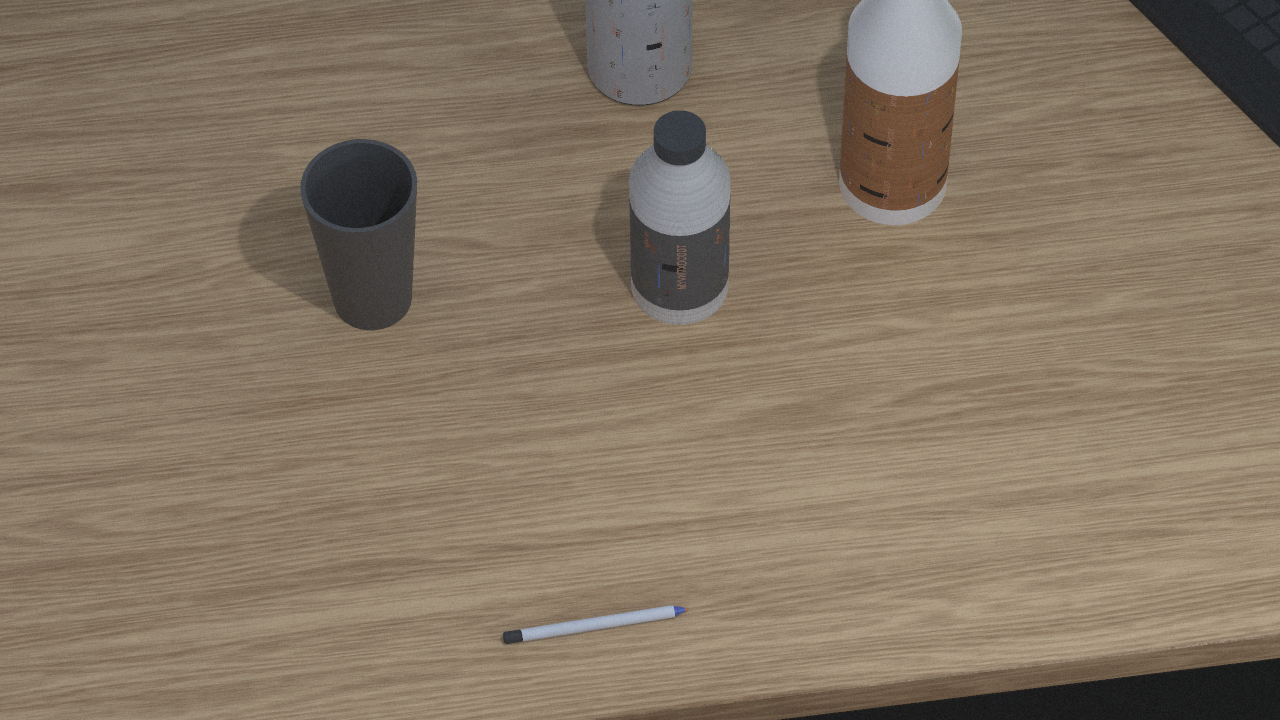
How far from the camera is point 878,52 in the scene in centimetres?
205.6

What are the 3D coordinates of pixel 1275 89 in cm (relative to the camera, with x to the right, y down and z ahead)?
(39.7, -16.9, 222.0)

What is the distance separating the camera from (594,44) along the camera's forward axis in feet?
7.223

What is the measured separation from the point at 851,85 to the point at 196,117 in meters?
0.425

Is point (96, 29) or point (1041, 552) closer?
point (1041, 552)

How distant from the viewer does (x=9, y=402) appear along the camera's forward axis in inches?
83.09

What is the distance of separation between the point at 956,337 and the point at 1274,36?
1.002 feet

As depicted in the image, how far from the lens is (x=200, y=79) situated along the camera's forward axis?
2.248 meters

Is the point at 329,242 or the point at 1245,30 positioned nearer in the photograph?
the point at 329,242

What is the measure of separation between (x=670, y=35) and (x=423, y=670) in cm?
43.7

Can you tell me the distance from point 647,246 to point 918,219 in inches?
7.59

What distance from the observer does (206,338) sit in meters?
2.135

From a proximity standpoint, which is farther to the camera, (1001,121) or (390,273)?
(1001,121)

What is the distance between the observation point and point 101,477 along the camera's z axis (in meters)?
2.080

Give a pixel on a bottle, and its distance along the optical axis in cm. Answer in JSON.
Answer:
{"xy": [679, 223], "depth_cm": 205.4}

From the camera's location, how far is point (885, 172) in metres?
2.136

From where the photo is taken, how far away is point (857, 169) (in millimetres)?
2149

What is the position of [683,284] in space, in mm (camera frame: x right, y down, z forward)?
(26, -45, 2104)
